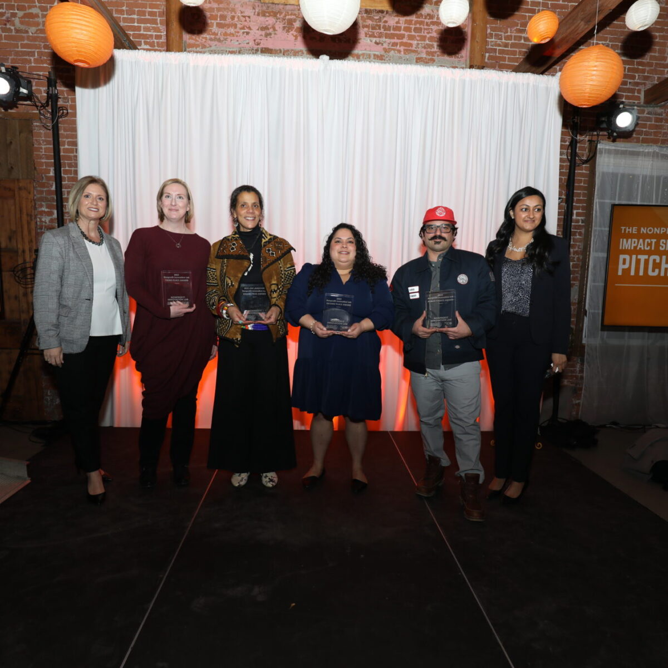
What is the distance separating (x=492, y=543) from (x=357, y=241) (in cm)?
171

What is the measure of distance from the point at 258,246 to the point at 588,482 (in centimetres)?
256

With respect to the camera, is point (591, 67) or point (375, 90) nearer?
point (591, 67)

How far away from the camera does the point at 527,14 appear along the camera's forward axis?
421cm

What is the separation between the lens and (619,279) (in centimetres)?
429

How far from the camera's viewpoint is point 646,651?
1.73 meters

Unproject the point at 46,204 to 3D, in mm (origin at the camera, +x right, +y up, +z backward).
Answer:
(-2384, 1073, -4043)

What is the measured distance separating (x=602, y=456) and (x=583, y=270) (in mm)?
1652

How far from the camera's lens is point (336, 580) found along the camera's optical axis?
207cm

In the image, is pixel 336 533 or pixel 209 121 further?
pixel 209 121

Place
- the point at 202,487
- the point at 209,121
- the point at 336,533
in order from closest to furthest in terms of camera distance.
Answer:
the point at 336,533 < the point at 202,487 < the point at 209,121

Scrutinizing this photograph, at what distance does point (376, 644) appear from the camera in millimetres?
1718

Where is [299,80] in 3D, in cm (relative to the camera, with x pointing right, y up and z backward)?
(-26, 193, -373)

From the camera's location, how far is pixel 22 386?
13.6ft

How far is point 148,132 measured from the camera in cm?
373

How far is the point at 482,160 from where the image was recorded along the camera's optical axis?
12.9 ft

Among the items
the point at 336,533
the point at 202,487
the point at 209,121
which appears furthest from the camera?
the point at 209,121

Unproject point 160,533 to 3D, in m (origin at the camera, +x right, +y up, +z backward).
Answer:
(-0.86, -0.99, -2.41)

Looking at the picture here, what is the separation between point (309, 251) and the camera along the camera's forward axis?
13.0 ft

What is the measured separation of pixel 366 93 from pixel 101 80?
6.52 ft

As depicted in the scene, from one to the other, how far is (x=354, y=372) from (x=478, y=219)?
202 centimetres

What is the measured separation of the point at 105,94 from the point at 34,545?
311 centimetres
